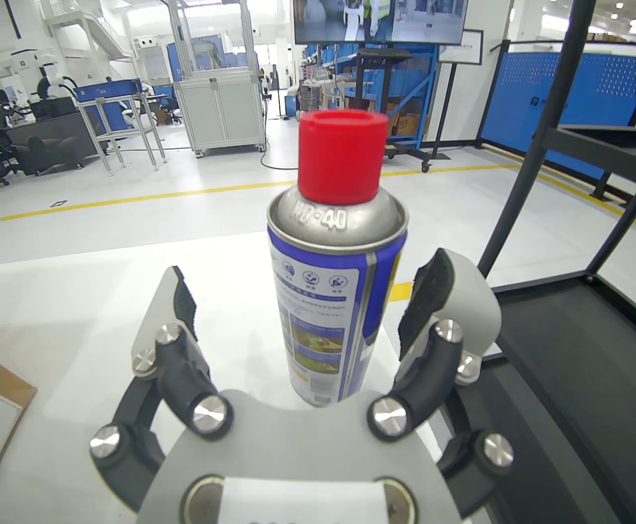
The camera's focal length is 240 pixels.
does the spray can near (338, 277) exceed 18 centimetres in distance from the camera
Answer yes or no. No
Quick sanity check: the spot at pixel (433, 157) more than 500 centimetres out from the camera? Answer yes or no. No
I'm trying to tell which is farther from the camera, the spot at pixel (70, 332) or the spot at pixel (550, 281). The spot at pixel (550, 281)
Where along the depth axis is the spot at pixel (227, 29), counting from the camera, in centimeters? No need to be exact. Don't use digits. Three hundred thirty-two centimetres
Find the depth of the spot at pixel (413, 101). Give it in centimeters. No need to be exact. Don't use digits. Two hundred fifty-six centimetres
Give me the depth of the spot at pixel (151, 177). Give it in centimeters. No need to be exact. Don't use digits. Two hundred fifty-three centimetres
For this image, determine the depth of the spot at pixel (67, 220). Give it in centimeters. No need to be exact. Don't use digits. One hundred eighty-seven centimetres
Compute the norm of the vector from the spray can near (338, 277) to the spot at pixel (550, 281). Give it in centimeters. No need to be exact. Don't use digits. Seventy-three centimetres
